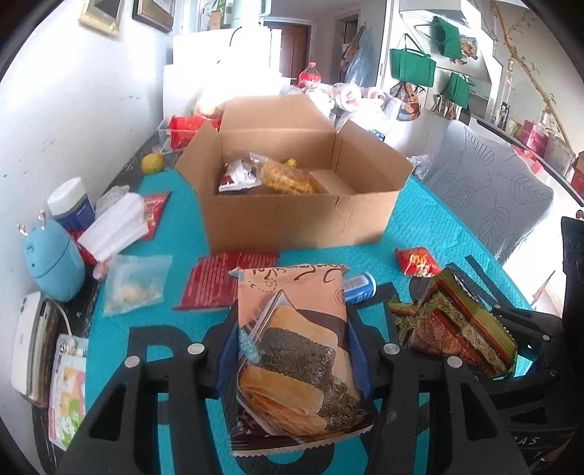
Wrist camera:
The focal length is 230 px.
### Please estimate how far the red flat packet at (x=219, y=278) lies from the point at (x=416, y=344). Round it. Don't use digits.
Seven inches

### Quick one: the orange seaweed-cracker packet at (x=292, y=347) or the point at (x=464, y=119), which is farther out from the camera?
The point at (x=464, y=119)

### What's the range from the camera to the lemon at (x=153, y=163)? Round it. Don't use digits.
Sixteen inches

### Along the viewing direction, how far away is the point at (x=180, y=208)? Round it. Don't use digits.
Thirteen inches

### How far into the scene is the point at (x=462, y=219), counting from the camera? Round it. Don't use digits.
Nineteen inches

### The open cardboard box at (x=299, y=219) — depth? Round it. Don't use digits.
Nine inches

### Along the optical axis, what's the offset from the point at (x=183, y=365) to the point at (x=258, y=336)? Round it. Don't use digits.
One inch

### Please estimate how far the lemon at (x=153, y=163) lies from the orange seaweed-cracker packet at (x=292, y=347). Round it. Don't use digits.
Nineteen inches

